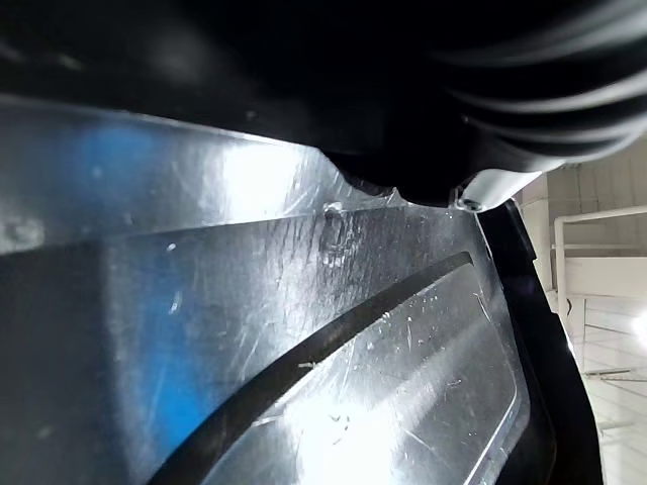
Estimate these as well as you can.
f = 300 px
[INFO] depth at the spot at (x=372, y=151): 11 cm
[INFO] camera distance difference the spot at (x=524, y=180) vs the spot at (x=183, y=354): 4 cm
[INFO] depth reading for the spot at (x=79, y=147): 6 cm
